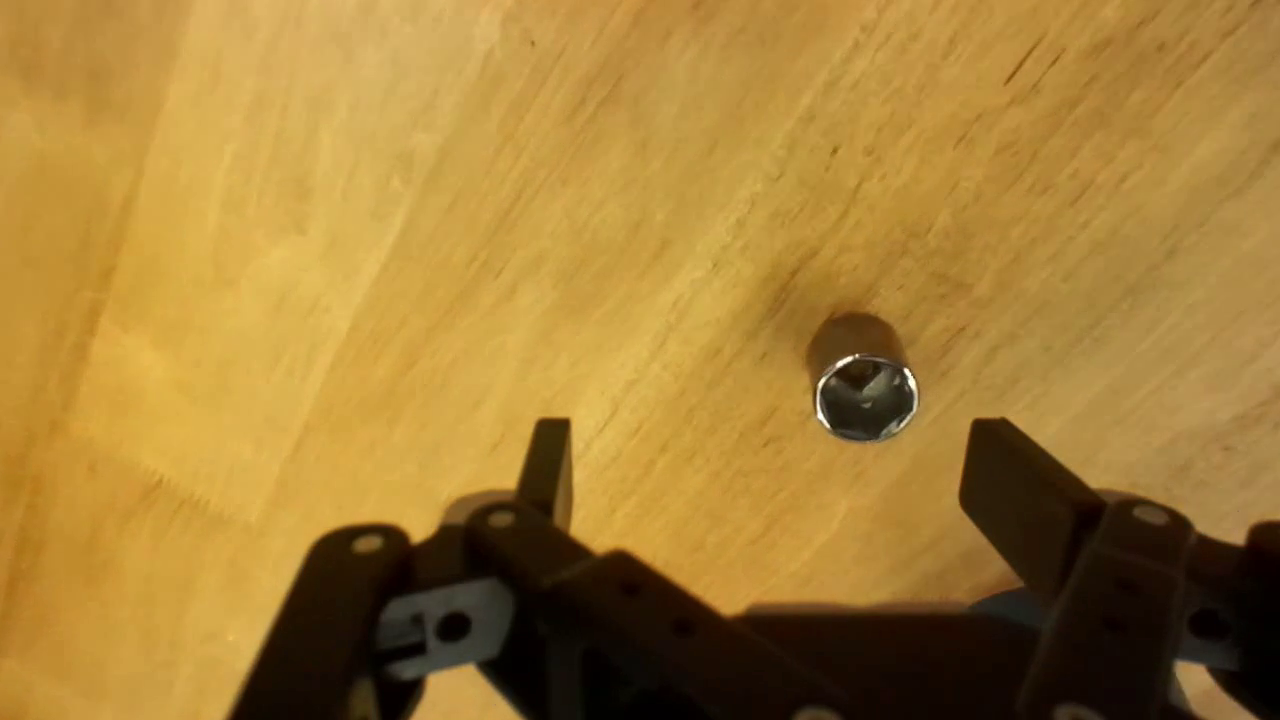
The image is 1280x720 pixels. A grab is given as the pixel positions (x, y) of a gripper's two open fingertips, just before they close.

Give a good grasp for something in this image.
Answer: [[773, 385], [945, 347]]

